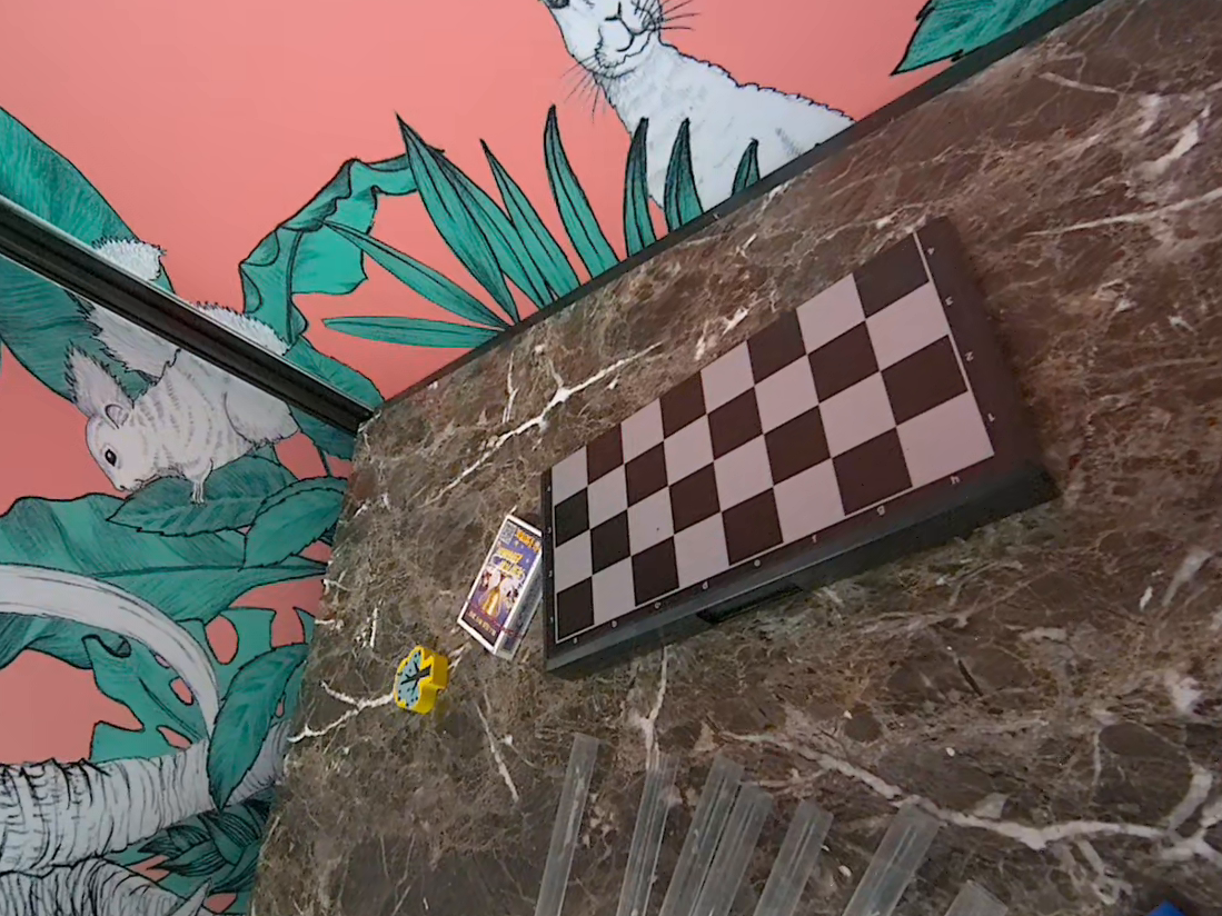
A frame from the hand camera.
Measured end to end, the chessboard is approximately 27.3 cm.
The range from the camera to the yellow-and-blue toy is 60.3 cm.
